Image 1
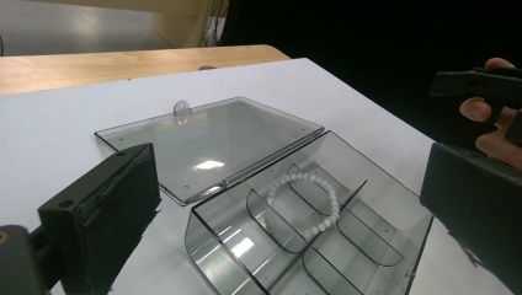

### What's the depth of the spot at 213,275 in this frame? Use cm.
It's 17.3 cm away.

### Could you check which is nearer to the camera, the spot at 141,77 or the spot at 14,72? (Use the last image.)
The spot at 14,72 is closest.

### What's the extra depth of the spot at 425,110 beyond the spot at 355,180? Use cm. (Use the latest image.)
52.8 cm, approximately.

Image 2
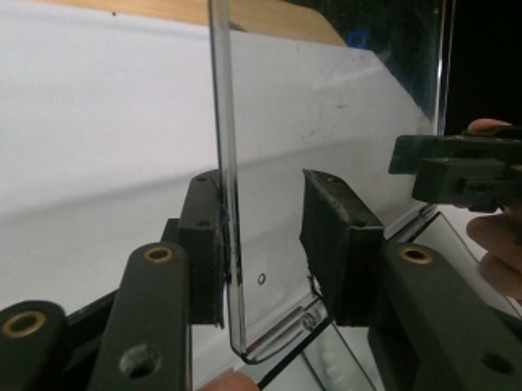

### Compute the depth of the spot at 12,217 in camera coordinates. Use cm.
Estimated at 11.7 cm.

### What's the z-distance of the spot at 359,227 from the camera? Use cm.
Maybe 7.8 cm.

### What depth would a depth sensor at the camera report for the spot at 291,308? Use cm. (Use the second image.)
Around 10.4 cm.

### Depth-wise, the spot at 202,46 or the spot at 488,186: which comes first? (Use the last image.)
The spot at 488,186, I think.

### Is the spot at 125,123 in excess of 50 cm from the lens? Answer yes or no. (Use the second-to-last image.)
No

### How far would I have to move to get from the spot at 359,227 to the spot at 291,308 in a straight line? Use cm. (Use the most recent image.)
~3.9 cm

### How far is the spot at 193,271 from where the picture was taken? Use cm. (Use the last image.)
The camera is 7.7 cm from the spot at 193,271.

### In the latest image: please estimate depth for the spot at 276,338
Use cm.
I'd say 9.1 cm.

